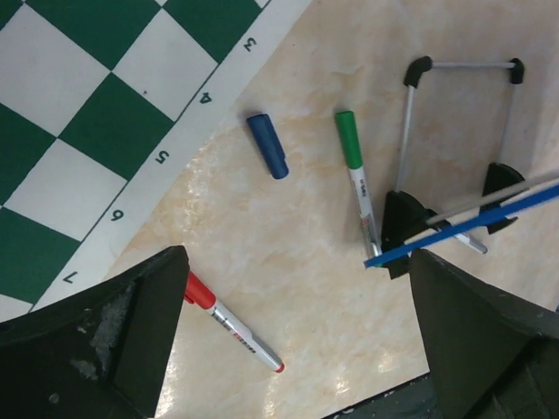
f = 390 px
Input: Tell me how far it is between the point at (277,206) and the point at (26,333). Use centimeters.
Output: Around 19.2 cm.
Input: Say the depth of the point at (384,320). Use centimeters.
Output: Around 37.6 cm.
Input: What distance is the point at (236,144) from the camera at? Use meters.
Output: Around 0.223 m.
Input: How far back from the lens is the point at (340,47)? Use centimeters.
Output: Around 23.8 cm.
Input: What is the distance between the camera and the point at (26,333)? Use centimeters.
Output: Around 7.0 cm.
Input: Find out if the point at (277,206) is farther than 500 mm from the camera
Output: No.
